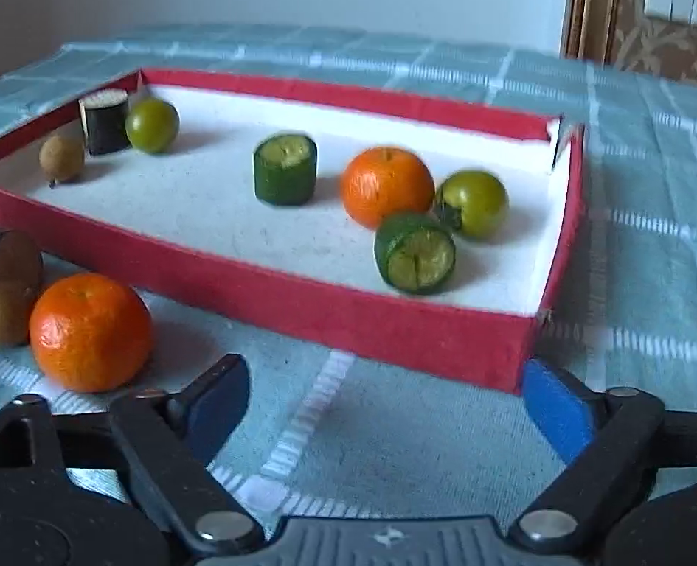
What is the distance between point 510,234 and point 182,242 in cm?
15.4

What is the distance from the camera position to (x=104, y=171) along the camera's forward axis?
1.004 feet

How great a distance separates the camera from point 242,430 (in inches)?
6.61

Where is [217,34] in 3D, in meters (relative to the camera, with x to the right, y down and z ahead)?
(-0.170, -0.308, 0.631)

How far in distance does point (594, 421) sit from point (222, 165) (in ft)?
0.87

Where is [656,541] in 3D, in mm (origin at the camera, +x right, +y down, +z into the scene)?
(34, 30, 50)

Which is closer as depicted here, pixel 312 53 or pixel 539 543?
pixel 539 543

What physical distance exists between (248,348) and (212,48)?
476mm

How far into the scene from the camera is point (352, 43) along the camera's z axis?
1.887 feet

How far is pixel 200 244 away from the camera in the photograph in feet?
0.81

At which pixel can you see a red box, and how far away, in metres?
(259, 294), 0.192 metres

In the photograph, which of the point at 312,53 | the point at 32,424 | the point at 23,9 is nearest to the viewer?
the point at 32,424

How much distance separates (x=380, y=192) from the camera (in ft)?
0.79

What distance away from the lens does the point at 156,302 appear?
0.22m

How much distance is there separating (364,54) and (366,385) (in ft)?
1.45

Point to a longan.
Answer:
[4, 312]

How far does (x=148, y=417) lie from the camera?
8.5 cm

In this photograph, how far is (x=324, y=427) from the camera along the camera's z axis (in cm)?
17.0

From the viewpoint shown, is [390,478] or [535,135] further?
[535,135]
